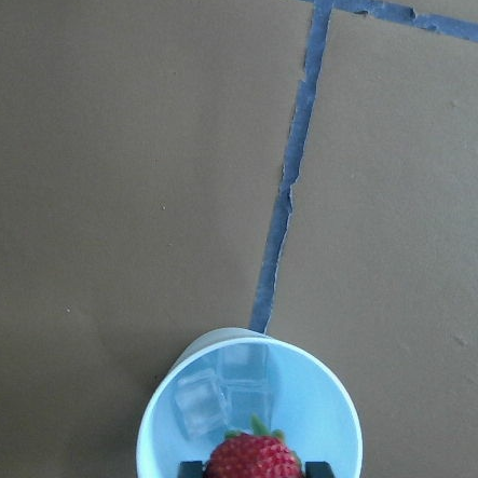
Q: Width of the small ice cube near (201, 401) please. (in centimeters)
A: roughly 2.3 centimeters
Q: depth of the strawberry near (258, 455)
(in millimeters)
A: Estimated at 147 millimeters.
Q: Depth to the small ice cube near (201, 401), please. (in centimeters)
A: 24.6 centimeters from the camera.
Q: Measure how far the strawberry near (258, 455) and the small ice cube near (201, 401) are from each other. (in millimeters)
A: ~103 millimeters
